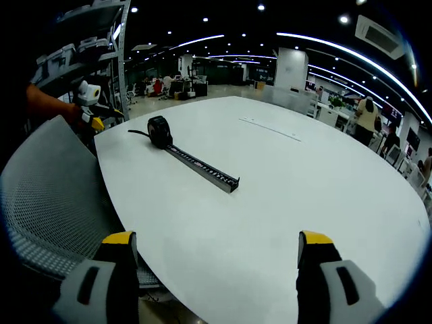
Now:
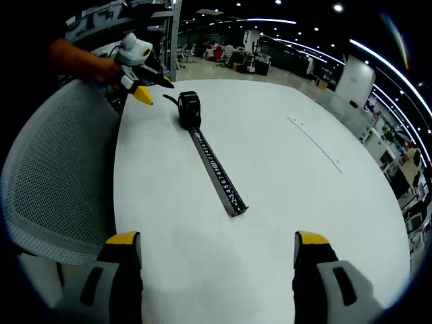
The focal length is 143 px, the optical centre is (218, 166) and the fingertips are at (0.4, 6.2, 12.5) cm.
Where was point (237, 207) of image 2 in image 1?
[231, 183]
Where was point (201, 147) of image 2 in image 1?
[181, 156]
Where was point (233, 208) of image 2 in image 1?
[229, 185]
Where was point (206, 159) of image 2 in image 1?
[189, 163]
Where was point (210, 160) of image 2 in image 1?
[193, 162]
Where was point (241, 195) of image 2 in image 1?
[229, 177]
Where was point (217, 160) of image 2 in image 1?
[199, 160]
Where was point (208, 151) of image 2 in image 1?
[188, 157]
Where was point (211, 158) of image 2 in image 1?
[193, 160]
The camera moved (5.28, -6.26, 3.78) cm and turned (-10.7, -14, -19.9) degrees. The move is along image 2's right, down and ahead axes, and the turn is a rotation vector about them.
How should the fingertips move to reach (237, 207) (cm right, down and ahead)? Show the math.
Match in image 1: (231, 183)
Lens distortion: small
Without the rotation = (231, 183) rotated by (10.7, 14, 19.9) degrees = (265, 167)
Parallax in y = 167 - 207 = -40 px
Pixels from centre = 167 - 166 = 1 px
Depth = (focal length * move down - pixels from centre * move ahead) / parallax = (143 * (-6.26) - 1 * 3.78) / (-40) = (-895.18 - 3.78) / (-40) = -898.96 / (-40) = 22.5 cm
Right of the camera ≈ 3.1 cm
Down from the camera ≈ 6.7 cm
From the fingertips = (right, down, depth) - fingertips = (3.1, 6.7, 22.5) - (0.4, 6.2, 12.5) = (2.7, 0.5, 10.0) cm
Between the fingers? no
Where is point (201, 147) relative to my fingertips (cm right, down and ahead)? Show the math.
Match in image 1: (181, 156)
Lens distortion: small
Without the rotation = (181, 156) rotated by (10.7, 14, 19.9) degrees = (226, 123)
Parallax in x = 226 - 201 = 25 px
Pixels from centre = 226 - 218 = 8 px
Depth = (focal length * move right - pixels from centre * move ahead) / parallax = (143 * 5.28 - 8 * 3.78) / 25 = (755.04 - 30.24) / 25 = 724.8 / 25 = 29.0 cm
Right of the camera ≈ -3.5 cm
Down from the camera ≈ -4.0 cm
From the fingertips = (right, down, depth) - fingertips = (-3.5, -4.0, 29.0) - (0.4, 6.2, 12.5) = (-3.9, -10.2, 16.5) cm
Between the fingers? no
